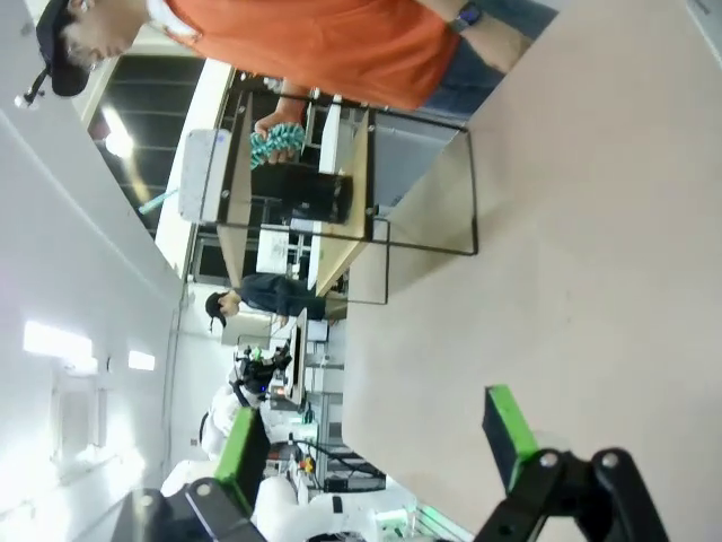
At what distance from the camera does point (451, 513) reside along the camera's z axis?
0.50 m

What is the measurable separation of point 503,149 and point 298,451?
2698mm

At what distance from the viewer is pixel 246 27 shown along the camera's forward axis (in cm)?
59.7

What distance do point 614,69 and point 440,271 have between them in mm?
417

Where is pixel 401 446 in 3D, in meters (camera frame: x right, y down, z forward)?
(0.074, 0.315, 0.720)

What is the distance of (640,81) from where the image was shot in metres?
0.26

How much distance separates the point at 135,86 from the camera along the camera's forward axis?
5181 mm

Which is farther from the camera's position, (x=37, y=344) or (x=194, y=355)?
(x=194, y=355)

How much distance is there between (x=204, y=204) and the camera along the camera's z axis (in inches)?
18.49

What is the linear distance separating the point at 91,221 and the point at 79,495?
2.22 m

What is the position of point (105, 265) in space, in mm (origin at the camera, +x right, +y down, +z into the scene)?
(-2259, -117, 3086)

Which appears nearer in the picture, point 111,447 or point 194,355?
point 111,447

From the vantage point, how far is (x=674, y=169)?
234 millimetres

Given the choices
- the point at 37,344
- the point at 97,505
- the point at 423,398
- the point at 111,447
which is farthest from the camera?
the point at 111,447

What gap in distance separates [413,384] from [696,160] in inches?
23.10

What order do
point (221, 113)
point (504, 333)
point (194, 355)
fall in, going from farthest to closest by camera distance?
point (221, 113)
point (194, 355)
point (504, 333)

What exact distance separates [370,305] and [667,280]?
0.82m

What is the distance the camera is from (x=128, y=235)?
11.459 ft

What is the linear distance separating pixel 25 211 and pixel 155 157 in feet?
12.31

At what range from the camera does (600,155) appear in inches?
12.42

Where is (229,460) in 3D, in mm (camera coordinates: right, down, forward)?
(-40, 55, 111)

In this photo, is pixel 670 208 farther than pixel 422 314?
No

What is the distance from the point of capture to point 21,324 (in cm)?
186.3
